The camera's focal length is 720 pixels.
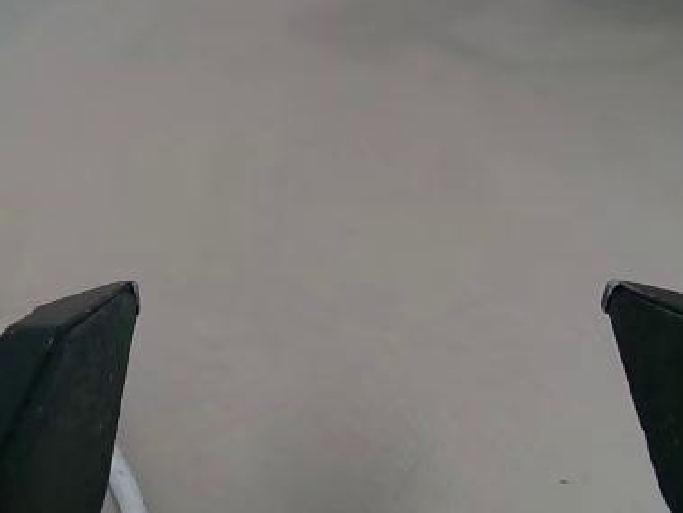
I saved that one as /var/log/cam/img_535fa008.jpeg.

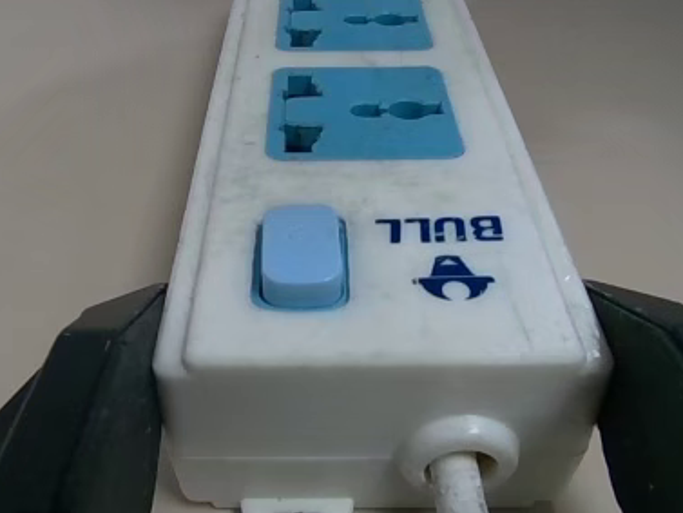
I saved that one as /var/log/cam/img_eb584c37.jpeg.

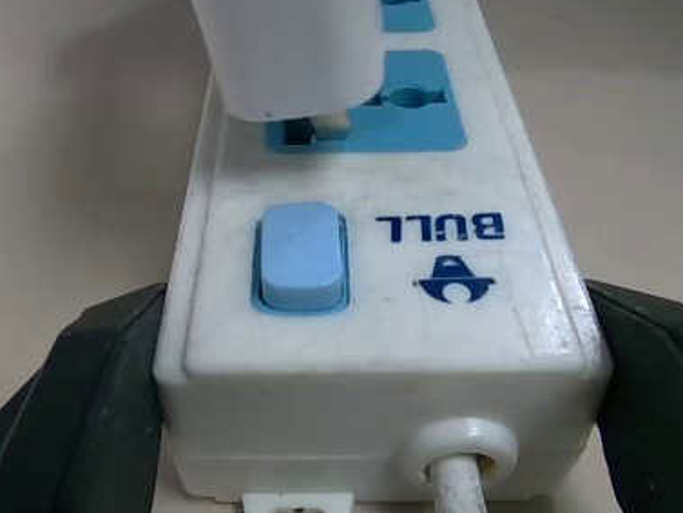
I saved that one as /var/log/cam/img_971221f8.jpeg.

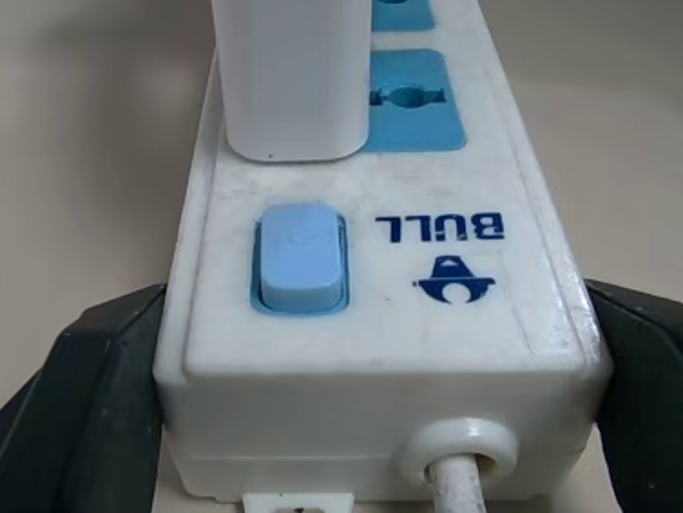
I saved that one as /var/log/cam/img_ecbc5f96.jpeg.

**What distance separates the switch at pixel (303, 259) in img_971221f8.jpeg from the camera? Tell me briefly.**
Maybe 9.2 centimeters.

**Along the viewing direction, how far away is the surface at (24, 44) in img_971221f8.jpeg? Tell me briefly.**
It's roughly 20.4 centimeters from the lens.

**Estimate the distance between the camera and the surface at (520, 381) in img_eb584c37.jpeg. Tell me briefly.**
I'd say 8.6 centimeters.

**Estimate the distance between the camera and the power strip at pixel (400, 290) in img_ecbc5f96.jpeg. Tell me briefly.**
Depth: 9.4 centimeters.

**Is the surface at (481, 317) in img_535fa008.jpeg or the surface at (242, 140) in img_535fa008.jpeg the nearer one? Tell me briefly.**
Closer: the surface at (481, 317) in img_535fa008.jpeg

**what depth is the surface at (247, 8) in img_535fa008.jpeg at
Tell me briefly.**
Looks like 35.1 centimeters.

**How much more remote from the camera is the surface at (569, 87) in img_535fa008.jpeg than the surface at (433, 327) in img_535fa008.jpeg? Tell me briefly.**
It's 8.5 centimeters farther away.

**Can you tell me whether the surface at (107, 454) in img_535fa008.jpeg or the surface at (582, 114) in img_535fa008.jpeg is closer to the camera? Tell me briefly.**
The surface at (107, 454) in img_535fa008.jpeg is in front.

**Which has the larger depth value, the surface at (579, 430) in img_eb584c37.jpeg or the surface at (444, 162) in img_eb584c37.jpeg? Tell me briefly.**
My answer is the surface at (444, 162) in img_eb584c37.jpeg.

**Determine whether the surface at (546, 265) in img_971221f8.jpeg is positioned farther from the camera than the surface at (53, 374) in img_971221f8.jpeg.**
yes

